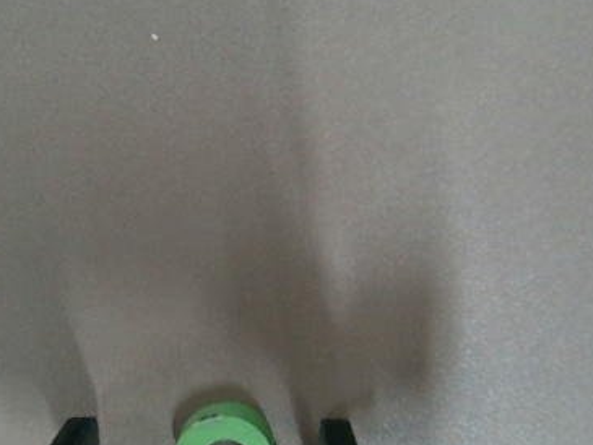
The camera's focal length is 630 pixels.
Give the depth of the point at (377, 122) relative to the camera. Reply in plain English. The depth is 138 mm.
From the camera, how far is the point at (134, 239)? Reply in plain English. That's 142 mm.
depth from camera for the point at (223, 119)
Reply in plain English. It's roughly 138 mm from the lens.
